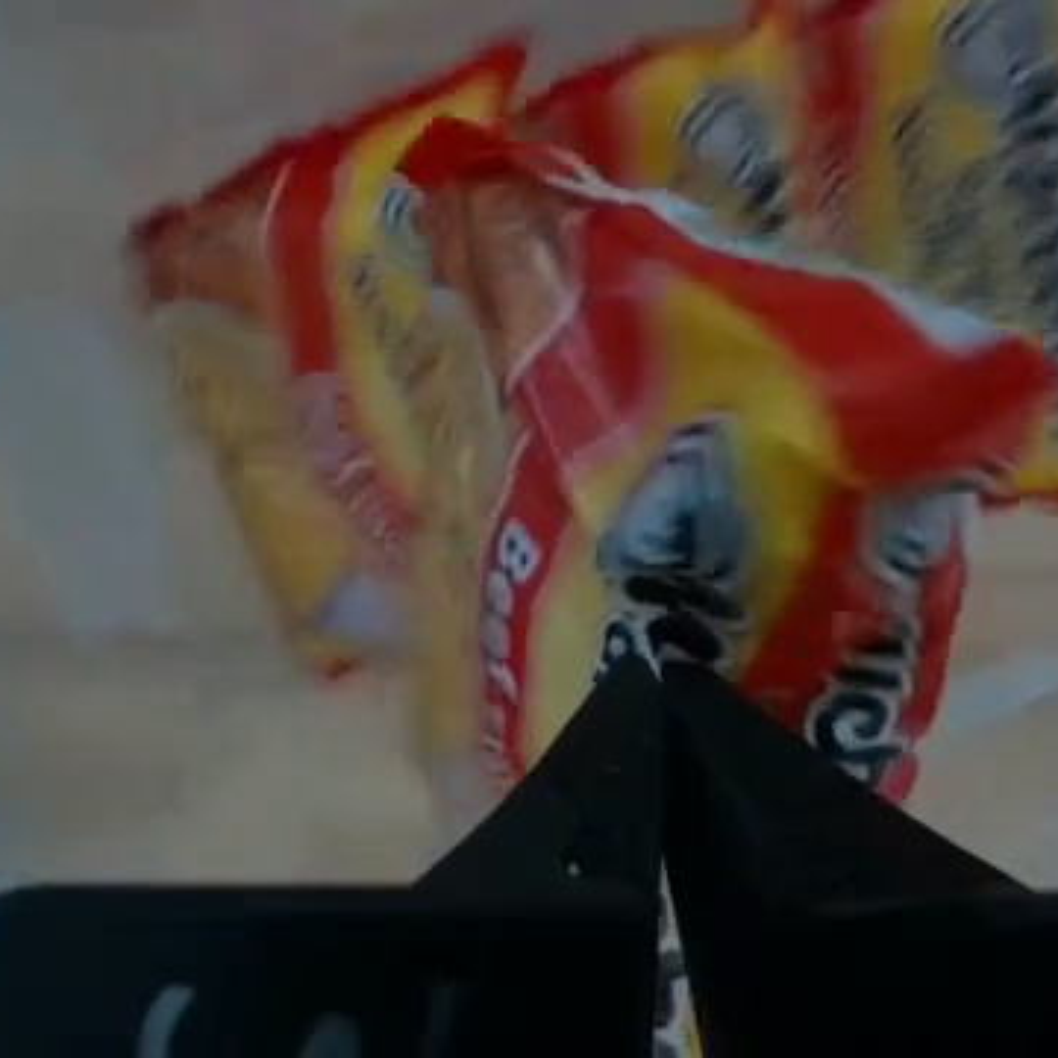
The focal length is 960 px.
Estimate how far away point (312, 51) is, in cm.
23.6
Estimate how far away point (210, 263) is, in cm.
24.0
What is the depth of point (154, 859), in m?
0.287
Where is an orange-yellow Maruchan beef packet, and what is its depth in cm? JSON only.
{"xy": [198, 239], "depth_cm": 24.0}
